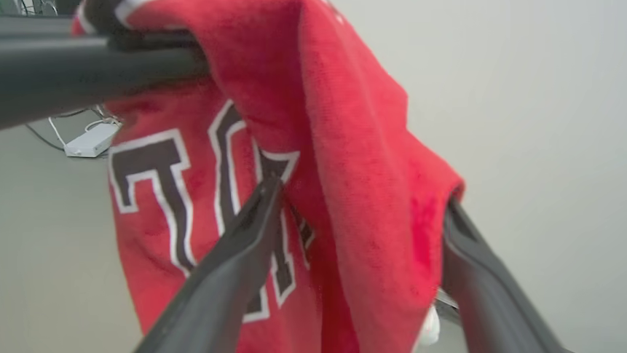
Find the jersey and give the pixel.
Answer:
(344,131)

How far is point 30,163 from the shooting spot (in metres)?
1.058

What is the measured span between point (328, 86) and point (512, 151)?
0.498m

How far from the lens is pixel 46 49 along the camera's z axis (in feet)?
0.230

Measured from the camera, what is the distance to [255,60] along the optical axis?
8.1 cm

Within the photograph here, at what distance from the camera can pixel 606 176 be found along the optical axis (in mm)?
424

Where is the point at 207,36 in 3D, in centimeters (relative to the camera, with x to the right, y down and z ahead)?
(-2.2, -2.9, 7.6)

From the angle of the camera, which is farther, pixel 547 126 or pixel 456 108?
pixel 456 108

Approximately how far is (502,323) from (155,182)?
9.0 cm

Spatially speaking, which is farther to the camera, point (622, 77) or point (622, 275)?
point (622, 275)

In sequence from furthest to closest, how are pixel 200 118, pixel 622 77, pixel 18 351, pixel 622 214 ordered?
1. pixel 18 351
2. pixel 622 214
3. pixel 622 77
4. pixel 200 118

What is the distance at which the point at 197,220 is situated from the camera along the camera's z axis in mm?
103

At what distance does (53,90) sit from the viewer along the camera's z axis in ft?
0.239

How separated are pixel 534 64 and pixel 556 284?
345 millimetres

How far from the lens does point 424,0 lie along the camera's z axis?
0.472 metres

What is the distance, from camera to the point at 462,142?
51.6 cm

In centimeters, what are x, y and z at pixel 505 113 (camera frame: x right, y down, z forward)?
(26.6, -8.8, 46.7)

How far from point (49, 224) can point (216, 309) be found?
0.969 meters
